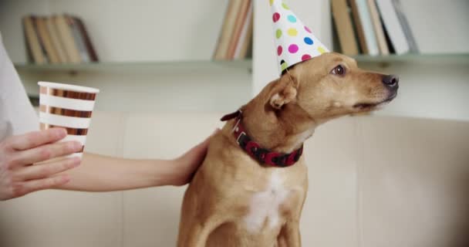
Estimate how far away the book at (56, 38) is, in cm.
195.5
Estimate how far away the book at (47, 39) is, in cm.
197.1
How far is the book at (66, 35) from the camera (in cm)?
193.0
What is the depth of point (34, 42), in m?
1.987
